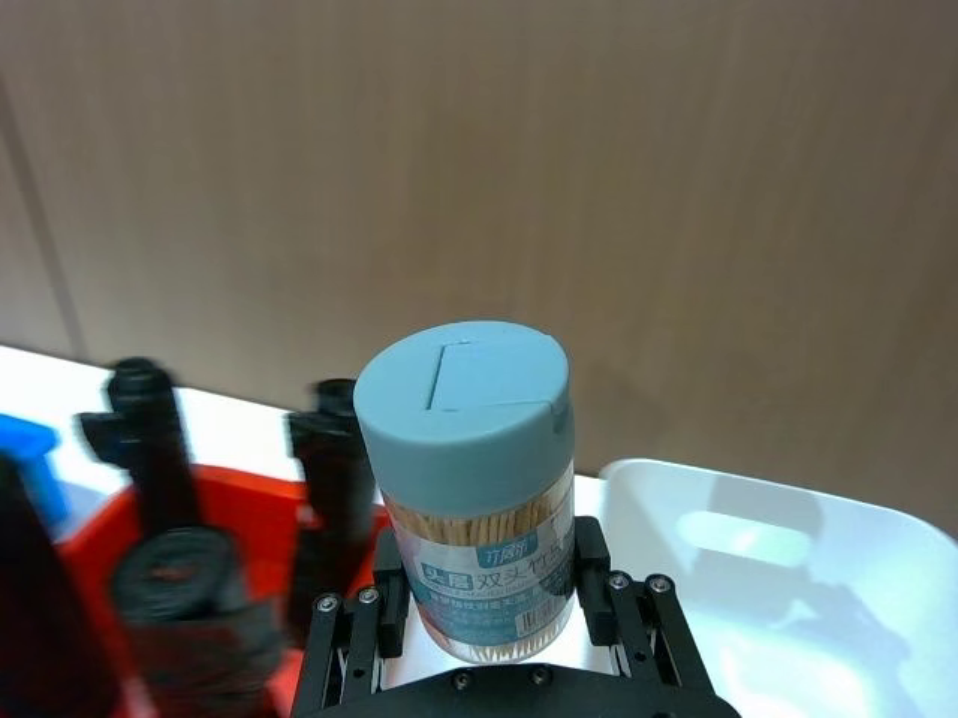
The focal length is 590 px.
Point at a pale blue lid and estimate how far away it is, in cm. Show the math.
Position in the image: (464, 412)
Endpoints: (367, 444), (567, 394)
Span in pixels = √((567 − 367)² + (444 − 394)²) = 206 px
Real span ≈ 4.1 cm
Depth = focal length × real span / span in pixels = 590 × 4.1 / 206 = 11.7 cm
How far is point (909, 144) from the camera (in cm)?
34.8
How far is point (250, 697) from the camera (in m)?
0.235
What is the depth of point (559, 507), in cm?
12.8
